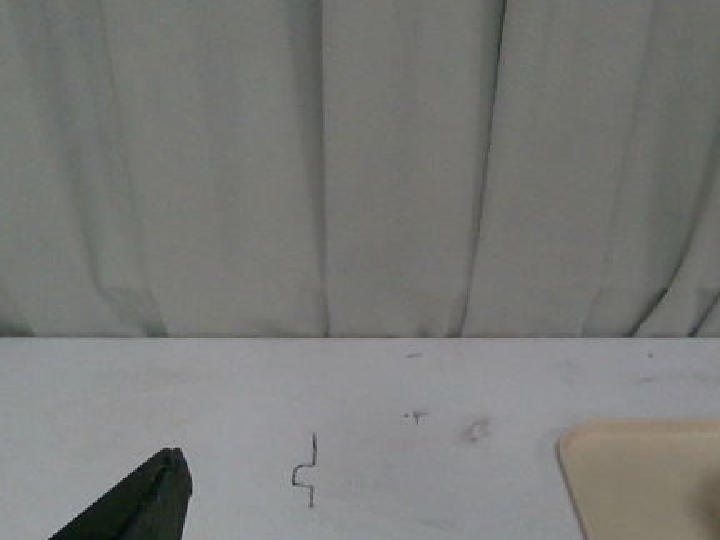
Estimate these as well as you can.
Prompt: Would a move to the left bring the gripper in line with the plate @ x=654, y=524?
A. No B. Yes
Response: A.

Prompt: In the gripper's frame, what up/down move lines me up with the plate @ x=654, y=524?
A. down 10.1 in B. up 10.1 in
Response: A.

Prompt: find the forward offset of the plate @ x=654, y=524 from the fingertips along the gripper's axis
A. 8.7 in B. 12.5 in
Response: A.

